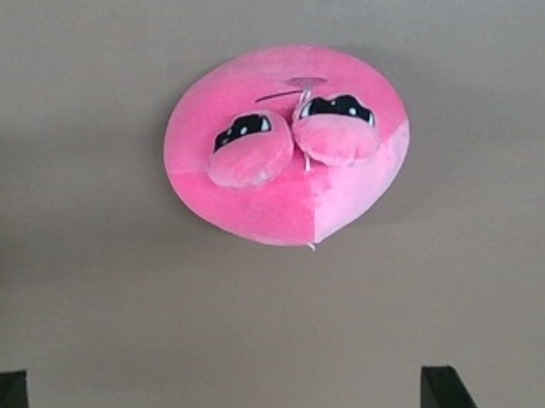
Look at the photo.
> Does the toy at (291, 159) fit in 8 cm of space side to side? Yes or no?
no
> Where along the depth axis is the toy at (291, 159), counting from the camera?
44.1 cm
